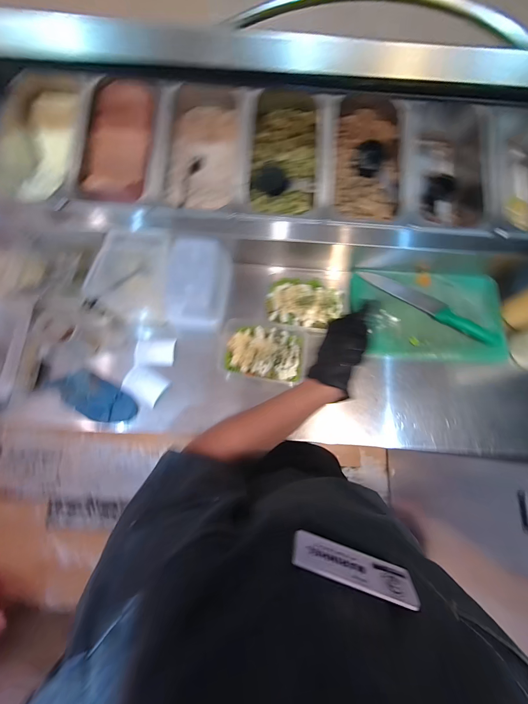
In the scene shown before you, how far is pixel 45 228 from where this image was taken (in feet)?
2.14

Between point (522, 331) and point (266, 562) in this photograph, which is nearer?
point (266, 562)

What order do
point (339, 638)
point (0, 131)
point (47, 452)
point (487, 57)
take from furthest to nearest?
point (47, 452), point (0, 131), point (487, 57), point (339, 638)

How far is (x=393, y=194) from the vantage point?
22.88 inches

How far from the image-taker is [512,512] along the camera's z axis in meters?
0.64

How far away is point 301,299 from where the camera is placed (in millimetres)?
586

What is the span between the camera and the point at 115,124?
0.59 m

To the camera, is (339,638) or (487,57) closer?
(339,638)

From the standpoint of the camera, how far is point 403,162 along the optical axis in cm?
59.1

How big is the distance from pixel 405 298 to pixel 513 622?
0.73 m

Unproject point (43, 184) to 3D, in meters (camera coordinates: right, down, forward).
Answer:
(-0.500, -0.378, 0.650)

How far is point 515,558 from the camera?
632 millimetres

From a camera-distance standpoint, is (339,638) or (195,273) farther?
(195,273)

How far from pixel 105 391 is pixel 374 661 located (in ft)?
1.83

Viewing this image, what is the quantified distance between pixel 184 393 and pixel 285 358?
0.22 metres

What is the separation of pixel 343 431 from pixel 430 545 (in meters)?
0.61

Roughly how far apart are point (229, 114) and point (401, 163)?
38.9 centimetres

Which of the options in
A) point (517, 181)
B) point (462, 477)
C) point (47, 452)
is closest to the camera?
point (517, 181)

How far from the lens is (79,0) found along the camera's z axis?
3.216ft

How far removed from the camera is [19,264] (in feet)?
1.78

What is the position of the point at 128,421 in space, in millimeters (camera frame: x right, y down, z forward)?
(-263, 134, 556)

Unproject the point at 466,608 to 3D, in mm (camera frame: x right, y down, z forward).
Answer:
(150, 190, 212)

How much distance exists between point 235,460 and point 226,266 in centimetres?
40.6
